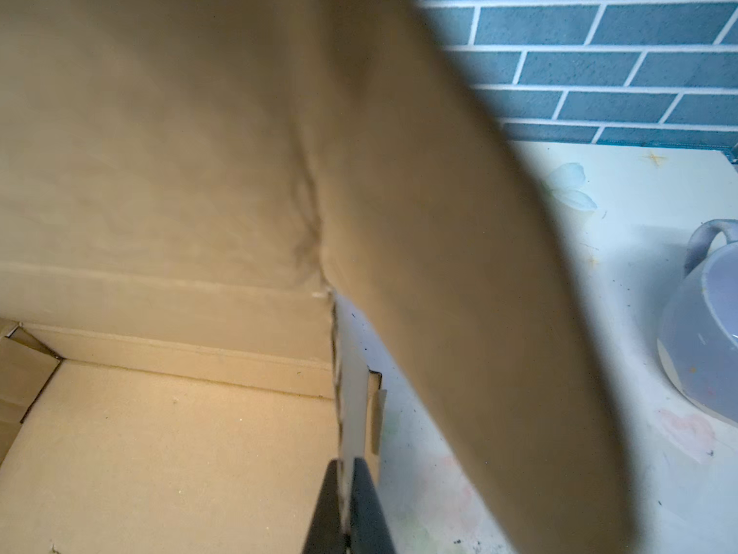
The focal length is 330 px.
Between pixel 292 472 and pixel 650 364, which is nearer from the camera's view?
pixel 292 472

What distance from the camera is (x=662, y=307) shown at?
0.31 meters

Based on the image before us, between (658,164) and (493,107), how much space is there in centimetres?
20.3

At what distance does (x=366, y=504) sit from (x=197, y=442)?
219 mm

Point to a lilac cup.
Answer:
(737, 330)

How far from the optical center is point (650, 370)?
0.28 metres

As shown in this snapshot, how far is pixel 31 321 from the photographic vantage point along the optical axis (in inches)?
8.38

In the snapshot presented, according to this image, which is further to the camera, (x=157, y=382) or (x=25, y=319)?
(x=157, y=382)

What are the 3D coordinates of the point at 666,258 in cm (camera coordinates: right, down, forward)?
(28.8, -1.7, 34.7)

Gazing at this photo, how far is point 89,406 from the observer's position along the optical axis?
9.71 inches

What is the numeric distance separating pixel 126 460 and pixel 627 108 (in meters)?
0.65

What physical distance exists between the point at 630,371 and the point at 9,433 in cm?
48.9

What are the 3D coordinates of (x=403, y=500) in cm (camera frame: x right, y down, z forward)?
(2.3, 14.2, 22.2)

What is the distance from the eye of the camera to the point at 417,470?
233mm

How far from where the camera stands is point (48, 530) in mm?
205

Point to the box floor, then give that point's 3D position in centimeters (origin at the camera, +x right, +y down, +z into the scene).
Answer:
[151,463], at (-16.3, 13.0, 22.8)

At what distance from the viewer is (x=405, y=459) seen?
0.24 m

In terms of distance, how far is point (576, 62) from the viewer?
0.42 m

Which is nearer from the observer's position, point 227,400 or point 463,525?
point 463,525
